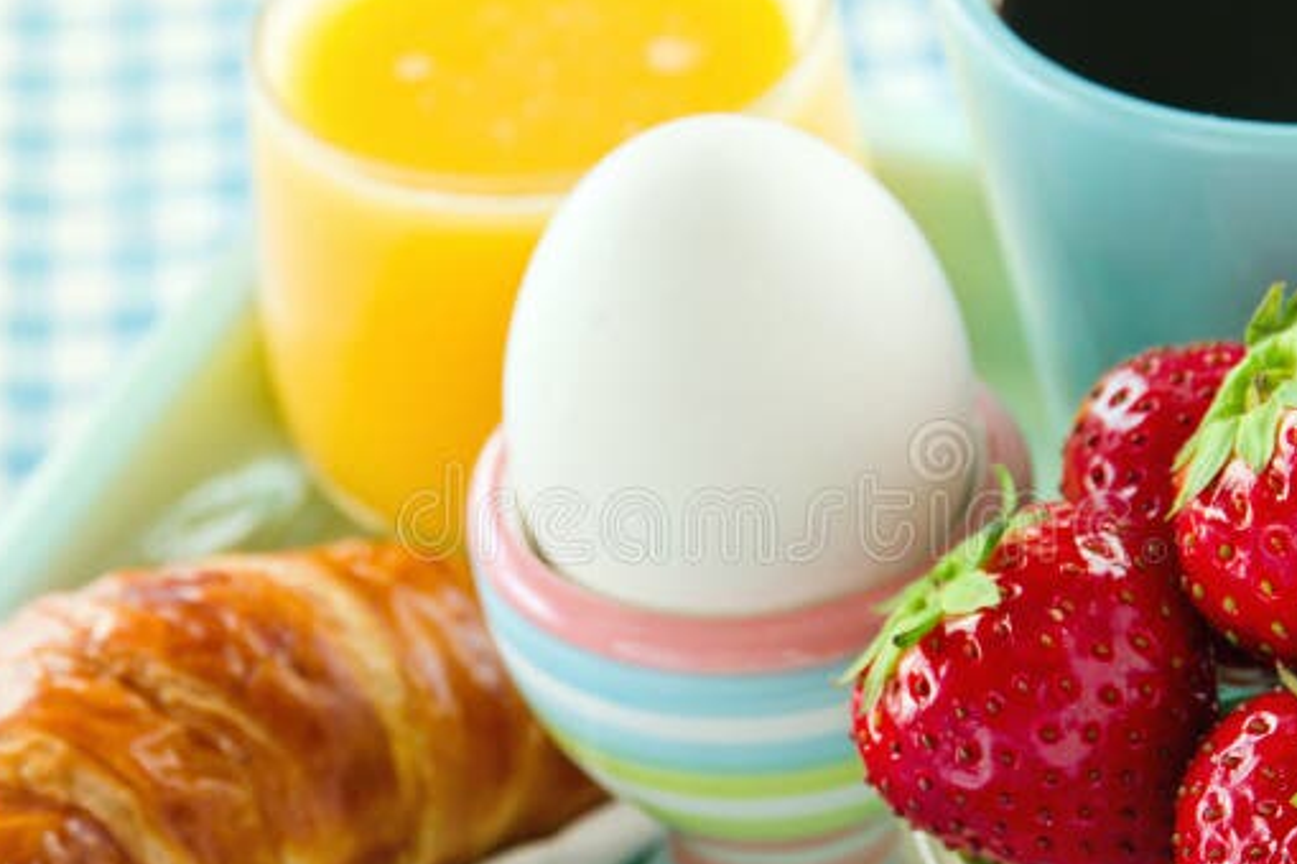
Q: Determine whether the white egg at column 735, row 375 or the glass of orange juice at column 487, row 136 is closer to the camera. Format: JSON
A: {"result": "white egg"}
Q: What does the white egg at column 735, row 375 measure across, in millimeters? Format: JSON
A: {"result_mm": 43}
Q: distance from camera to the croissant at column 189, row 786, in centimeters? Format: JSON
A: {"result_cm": 47.4}
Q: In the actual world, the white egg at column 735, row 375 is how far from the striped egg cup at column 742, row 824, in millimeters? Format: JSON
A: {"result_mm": 53}
